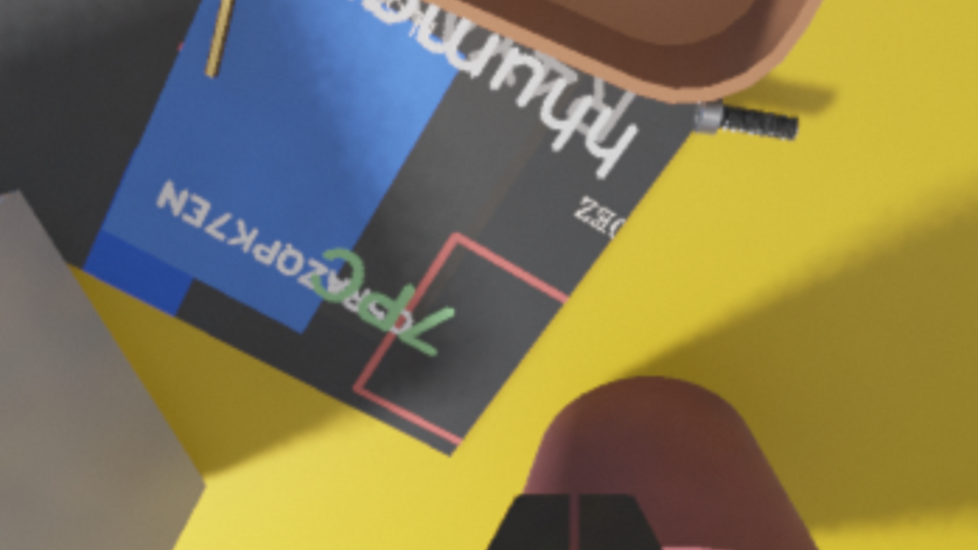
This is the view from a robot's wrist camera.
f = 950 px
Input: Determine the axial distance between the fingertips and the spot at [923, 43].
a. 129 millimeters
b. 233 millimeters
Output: a
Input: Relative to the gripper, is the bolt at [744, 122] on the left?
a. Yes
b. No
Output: b
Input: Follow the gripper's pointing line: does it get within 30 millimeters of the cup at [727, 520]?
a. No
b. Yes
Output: a
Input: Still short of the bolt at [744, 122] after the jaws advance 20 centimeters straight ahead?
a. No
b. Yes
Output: a
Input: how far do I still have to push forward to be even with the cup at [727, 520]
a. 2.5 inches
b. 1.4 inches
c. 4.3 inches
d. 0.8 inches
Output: a
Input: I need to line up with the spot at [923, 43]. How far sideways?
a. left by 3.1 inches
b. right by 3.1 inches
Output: b
